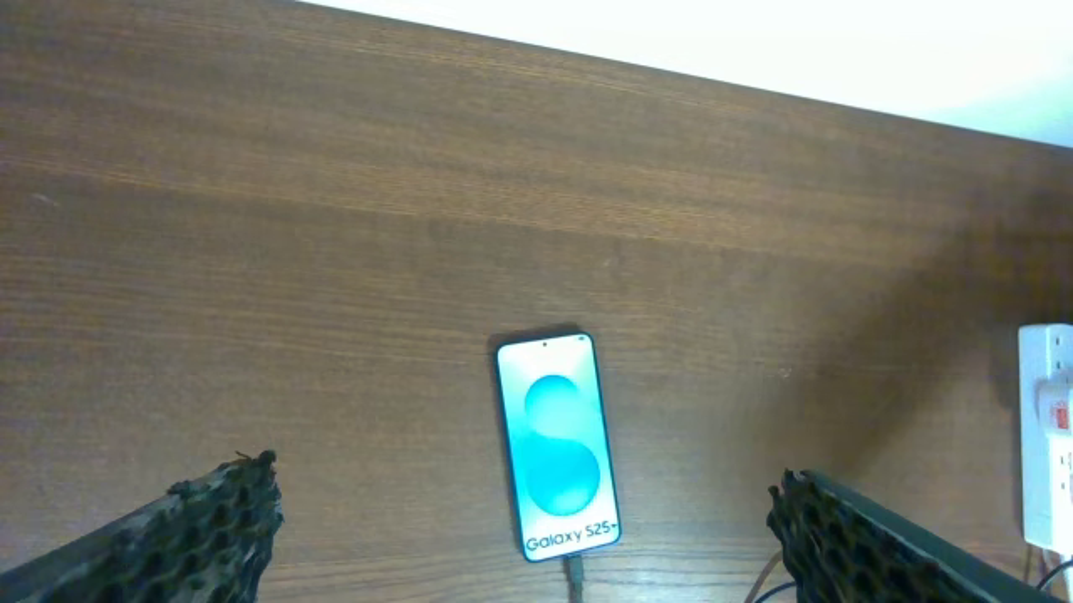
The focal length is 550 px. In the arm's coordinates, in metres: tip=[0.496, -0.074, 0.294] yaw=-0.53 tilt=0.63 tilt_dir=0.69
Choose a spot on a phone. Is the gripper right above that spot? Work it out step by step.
Phone: at (545, 367)
Going straight down, the gripper lands at: (429, 404)
Offset right in the picture ≈ 0.082 m
Offset up in the picture ≈ 0.027 m
Picture right, in the arm's axes = (cos(yaw), sin(yaw)) = (cos(-0.53), sin(-0.53)) = (0.863, -0.506)
Picture up, in the arm's axes = (-sin(yaw), cos(yaw)) = (0.506, 0.863)
Move = offset right * picture right + offset up * picture up = 0.082 * (0.863, -0.506) + 0.027 * (0.506, 0.863) = (0.084, -0.018) m
Goal = tip + move = (0.496, -0.074) + (0.084, -0.018) = (0.580, -0.092) m
Length of the move = sqrt(0.084^2 + (-0.018)^2) = 0.086 m
Lined up (within 0.02 m)? 0.086 >= 0.02, so no
